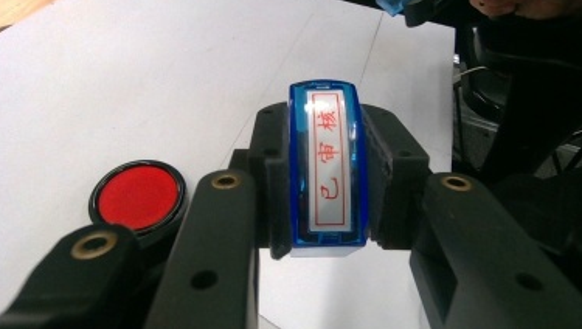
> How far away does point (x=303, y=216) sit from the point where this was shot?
About 0.099 metres.
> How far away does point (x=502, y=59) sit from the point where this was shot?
About 0.332 metres.
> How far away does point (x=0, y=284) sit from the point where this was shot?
About 0.214 metres.
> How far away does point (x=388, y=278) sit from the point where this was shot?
About 0.240 metres.
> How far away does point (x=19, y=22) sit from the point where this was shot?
About 0.392 metres.
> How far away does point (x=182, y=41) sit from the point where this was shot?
About 0.398 metres.
